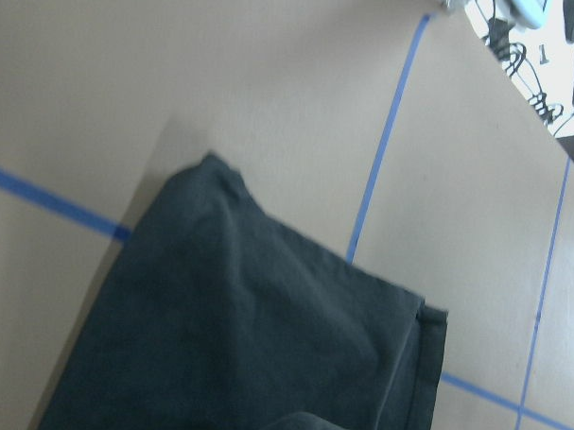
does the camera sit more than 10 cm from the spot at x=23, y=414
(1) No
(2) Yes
(2) Yes
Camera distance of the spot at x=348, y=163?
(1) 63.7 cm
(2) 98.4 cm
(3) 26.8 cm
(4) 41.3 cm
(4) 41.3 cm
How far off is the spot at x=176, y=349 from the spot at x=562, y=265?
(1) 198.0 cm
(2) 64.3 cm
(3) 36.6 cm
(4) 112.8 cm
(2) 64.3 cm
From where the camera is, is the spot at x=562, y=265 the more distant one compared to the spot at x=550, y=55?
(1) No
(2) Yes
(1) No
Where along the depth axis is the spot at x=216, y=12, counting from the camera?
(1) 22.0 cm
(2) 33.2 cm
(2) 33.2 cm
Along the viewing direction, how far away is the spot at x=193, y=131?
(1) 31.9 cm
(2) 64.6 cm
(1) 31.9 cm
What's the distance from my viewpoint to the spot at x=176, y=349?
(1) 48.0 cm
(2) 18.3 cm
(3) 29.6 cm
(3) 29.6 cm
